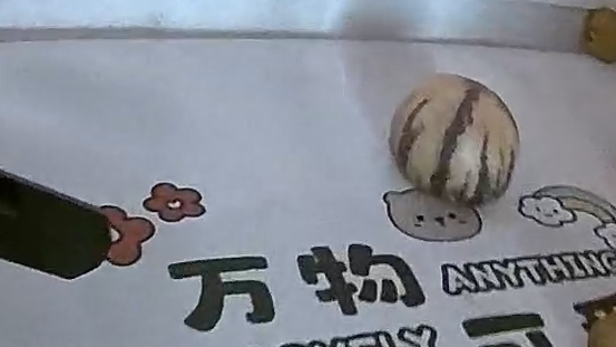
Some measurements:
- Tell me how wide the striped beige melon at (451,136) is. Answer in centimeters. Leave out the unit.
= 5.0
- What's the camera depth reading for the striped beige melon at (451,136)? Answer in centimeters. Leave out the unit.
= 30.6
